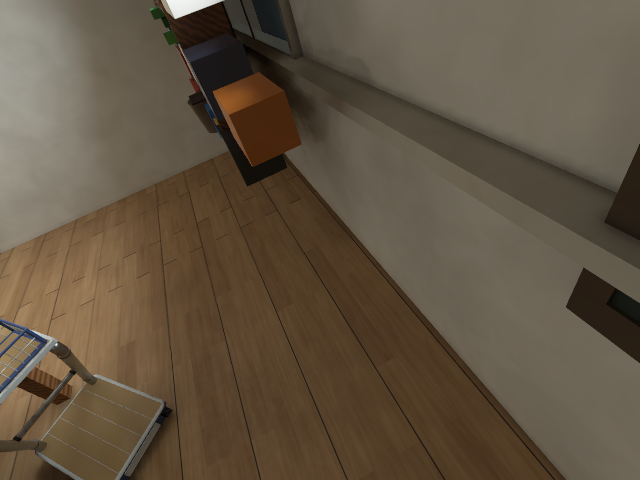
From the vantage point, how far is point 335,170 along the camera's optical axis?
250.5cm

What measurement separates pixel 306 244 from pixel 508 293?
6.369 ft

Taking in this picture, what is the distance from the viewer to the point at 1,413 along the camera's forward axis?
98.55 inches

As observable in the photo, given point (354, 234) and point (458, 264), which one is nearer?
point (458, 264)

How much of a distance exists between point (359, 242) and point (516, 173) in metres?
2.023

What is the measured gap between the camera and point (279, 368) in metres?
2.188

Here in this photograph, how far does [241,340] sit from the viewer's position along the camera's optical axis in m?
2.419

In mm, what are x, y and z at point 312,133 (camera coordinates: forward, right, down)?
(2609, -59, -841)

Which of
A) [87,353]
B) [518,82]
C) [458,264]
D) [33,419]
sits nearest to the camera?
[518,82]

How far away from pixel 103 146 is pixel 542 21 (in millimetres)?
4707

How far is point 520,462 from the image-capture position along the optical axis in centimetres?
154.7

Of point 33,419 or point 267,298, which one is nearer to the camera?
point 33,419

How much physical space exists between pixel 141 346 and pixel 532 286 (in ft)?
8.860

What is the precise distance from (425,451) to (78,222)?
479.2 centimetres

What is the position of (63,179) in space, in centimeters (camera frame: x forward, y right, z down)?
(413.0, -320.5, -75.6)

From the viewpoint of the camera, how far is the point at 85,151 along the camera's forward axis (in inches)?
159.64

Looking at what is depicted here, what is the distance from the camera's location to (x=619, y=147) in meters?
0.644

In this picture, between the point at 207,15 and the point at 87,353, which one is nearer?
the point at 207,15

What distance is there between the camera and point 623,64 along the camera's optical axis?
0.577m

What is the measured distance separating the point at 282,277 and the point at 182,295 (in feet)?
3.038

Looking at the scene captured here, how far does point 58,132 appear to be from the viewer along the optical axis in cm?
383.9

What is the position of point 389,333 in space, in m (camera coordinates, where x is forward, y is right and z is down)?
(2.165, 0.455, 0.613)

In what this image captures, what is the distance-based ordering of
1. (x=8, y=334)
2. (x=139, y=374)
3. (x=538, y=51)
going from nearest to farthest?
1. (x=538, y=51)
2. (x=8, y=334)
3. (x=139, y=374)
